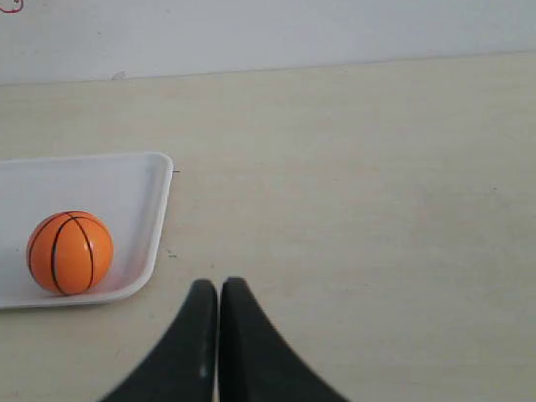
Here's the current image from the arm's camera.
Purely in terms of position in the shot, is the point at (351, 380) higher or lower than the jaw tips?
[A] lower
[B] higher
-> [A]
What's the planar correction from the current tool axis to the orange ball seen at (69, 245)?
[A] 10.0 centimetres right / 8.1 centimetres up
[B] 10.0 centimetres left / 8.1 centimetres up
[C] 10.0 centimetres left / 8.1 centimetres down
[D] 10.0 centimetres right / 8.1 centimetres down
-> [C]
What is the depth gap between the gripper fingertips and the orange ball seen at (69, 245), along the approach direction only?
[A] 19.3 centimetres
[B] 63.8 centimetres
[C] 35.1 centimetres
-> [A]
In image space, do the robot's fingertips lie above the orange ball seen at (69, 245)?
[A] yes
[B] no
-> [B]
